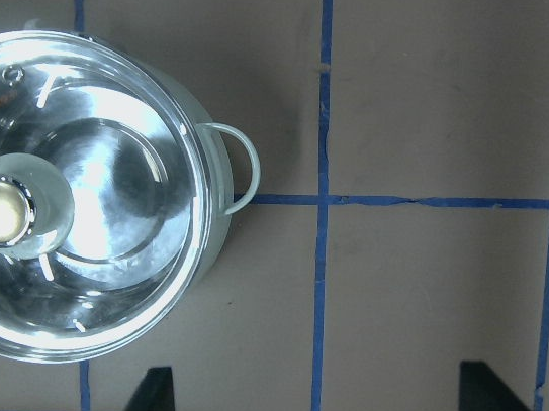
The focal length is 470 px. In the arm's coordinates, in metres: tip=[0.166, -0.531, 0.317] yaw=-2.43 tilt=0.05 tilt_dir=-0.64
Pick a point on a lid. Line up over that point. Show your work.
Lid: pixel (55, 96)
Spot straight below the gripper: (295, 249)
Offset right in the picture ≈ -0.203 m
Offset up in the picture ≈ 0.144 m
Picture right, in the arm's axes = (cos(yaw), sin(yaw)) = (cos(-2.43), sin(-2.43)) = (-0.757, -0.653)
Picture up, in the arm's axes = (-sin(yaw), cos(yaw)) = (0.653, -0.757)
Move = offset right × picture right + offset up × picture up = -0.203 × (-0.757, -0.653) + 0.144 × (0.653, -0.757) = (0.248, 0.024) m
New position = tip + move = (0.166, -0.531) + (0.248, 0.024) = (0.414, -0.507) m
Distance to move = √(0.248² + 0.024²) = 0.249 m
Lined up before moving (within 0.02 m)? 0.249 ≥ 0.02, so no
